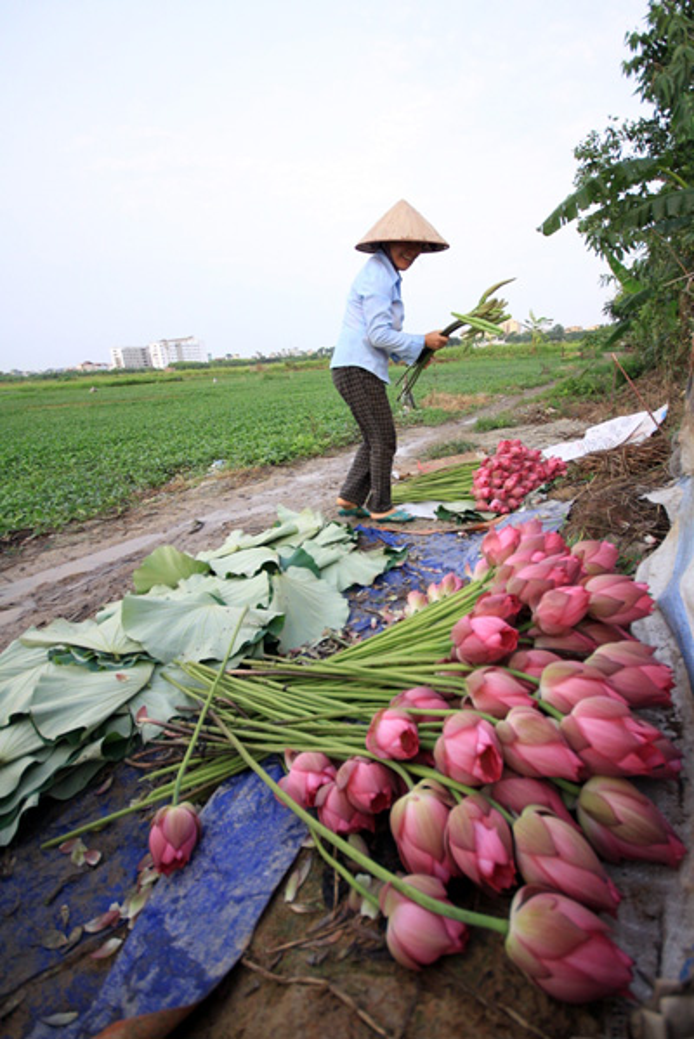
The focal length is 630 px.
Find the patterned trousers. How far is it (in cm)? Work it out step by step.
Pixel: (373, 437)
Opposite edges: (361, 368), (375, 510)
Apparent size = √((375 - 361)² + (510 - 368)²) = 143 px
True size ≈ 73.4 cm
Depth = focal length × true size / apparent size = 630 × 73.4 / 143 = 323.4 cm
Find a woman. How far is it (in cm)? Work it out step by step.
Pixel: (375, 352)
Opposite edges: (361, 516), (396, 203)
Apparent size = √((396 - 361)² + (516 - 203)²) = 315 px
True size ≈ 157.1 cm
Depth = focal length × true size / apparent size = 630 × 157.1 / 315 = 314.2 cm
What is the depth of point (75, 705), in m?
1.666
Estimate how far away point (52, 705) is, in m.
1.641
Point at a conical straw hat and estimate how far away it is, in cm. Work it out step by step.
Pixel: (401, 231)
Opposite edges: (366, 231), (436, 231)
Apparent size = 436 - 366 = 70 px
True size ≈ 32.9 cm
Depth = focal length × true size / apparent size = 630 × 32.9 / 70 = 296.1 cm
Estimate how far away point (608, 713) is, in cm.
105.5
